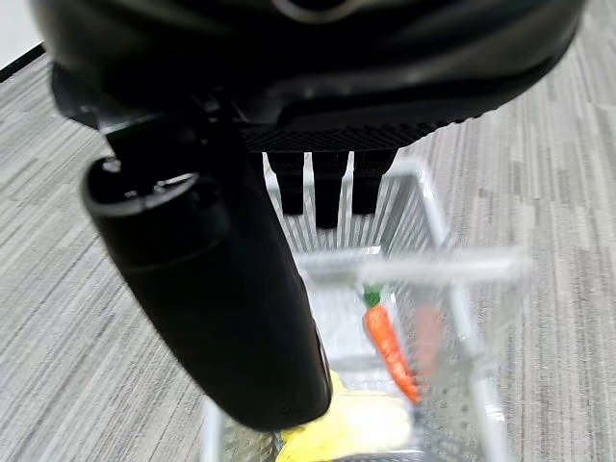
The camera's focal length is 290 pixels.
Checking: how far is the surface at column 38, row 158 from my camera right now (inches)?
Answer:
Roughly 45.0 in
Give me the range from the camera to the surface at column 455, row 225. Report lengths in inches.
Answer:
Roughly 30.1 in
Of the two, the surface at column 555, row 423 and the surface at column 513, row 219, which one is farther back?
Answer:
The surface at column 513, row 219
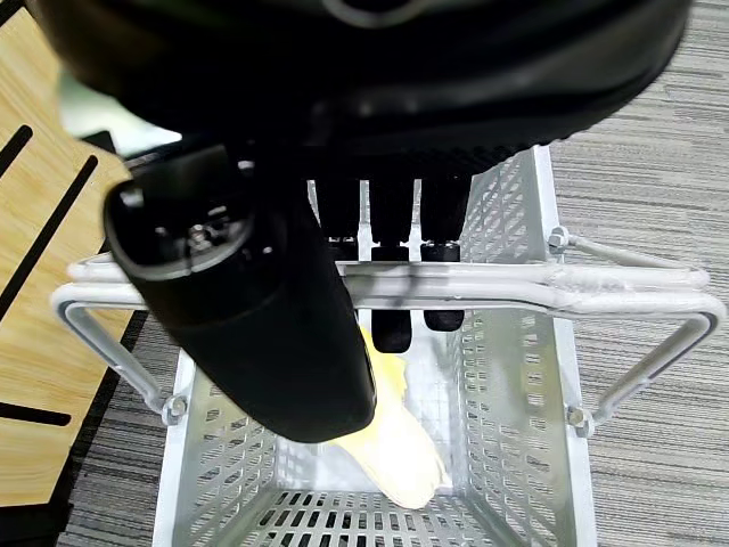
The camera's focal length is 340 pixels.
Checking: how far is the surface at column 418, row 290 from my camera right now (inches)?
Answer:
Roughly 4.5 in
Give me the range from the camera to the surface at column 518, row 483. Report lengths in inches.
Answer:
Roughly 11.4 in
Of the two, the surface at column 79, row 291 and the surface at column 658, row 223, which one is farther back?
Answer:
The surface at column 658, row 223
